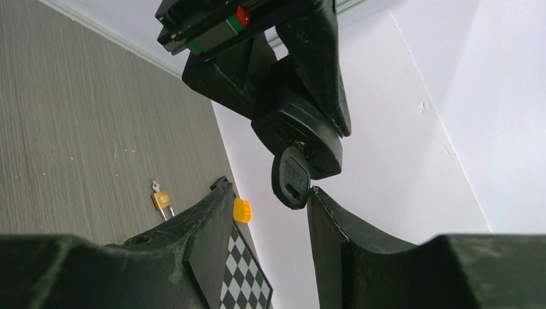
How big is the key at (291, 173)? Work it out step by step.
Real size ~ 2.9 cm
Opposite edges: (291, 146), (291, 208)
Apparent size = 208 - 146 = 62 px
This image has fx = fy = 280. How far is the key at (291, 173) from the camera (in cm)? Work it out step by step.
Distance = focal length * real size / apparent size = 280 * 2.9 / 62 = 13.1 cm
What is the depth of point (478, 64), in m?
0.706
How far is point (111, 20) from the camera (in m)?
0.595
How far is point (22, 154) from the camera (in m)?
0.331
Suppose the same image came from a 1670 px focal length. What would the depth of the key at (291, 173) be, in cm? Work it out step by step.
Distance = focal length * real size / apparent size = 1670 * 2.9 / 62 = 78.1 cm
